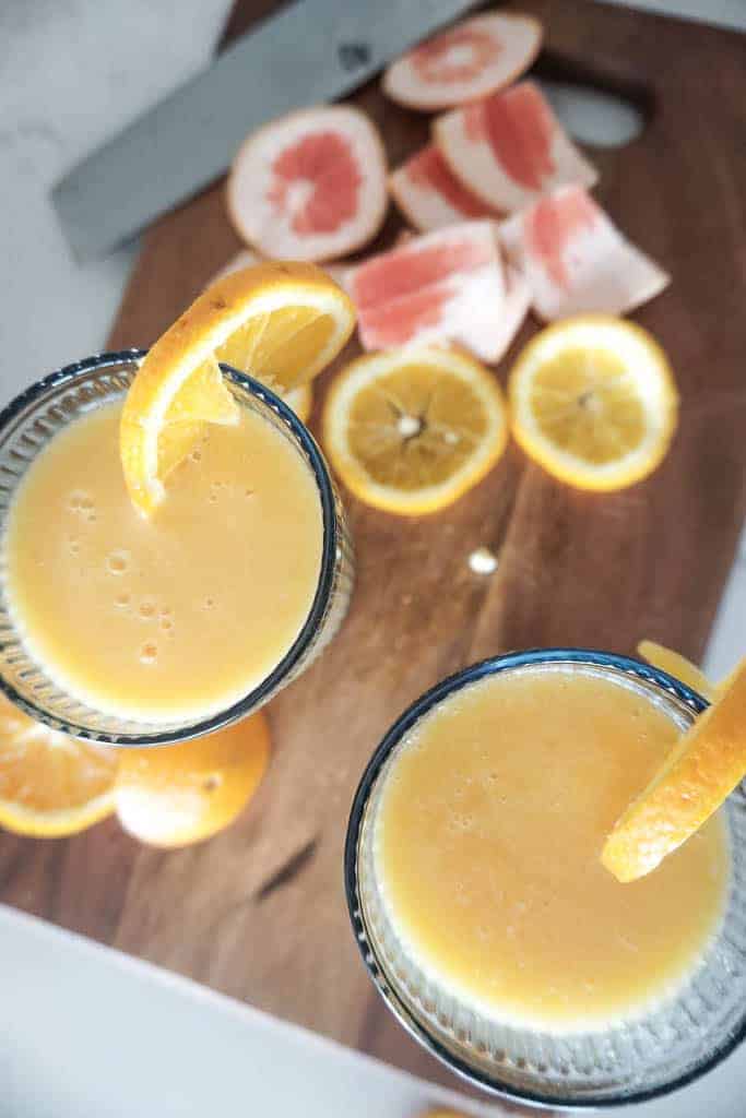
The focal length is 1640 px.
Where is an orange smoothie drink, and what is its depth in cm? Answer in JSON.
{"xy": [533, 854], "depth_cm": 32.5}
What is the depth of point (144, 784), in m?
0.35
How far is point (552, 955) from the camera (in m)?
0.32
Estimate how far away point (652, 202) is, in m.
0.38
